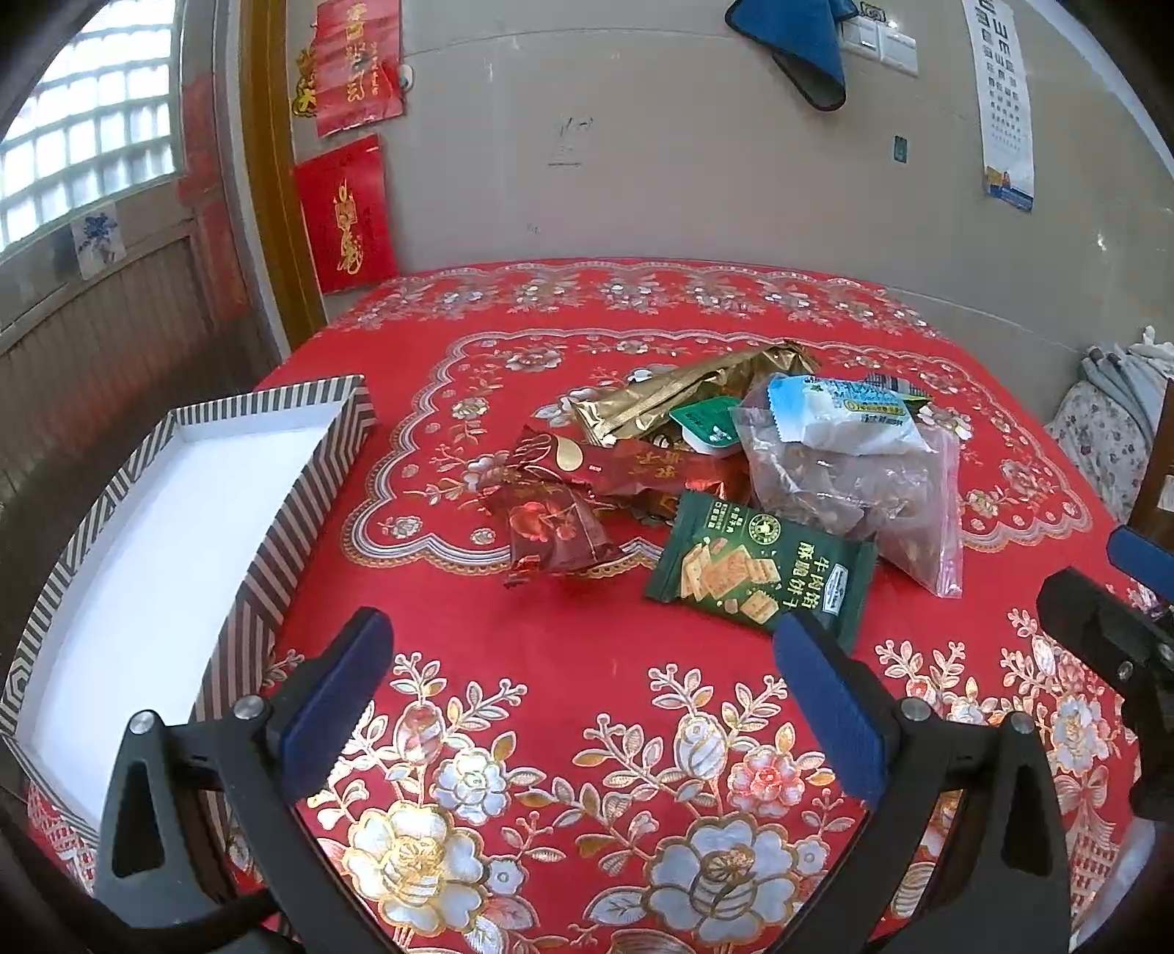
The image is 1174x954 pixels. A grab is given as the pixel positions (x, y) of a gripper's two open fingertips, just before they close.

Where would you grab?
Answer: [[489, 559], [611, 525]]

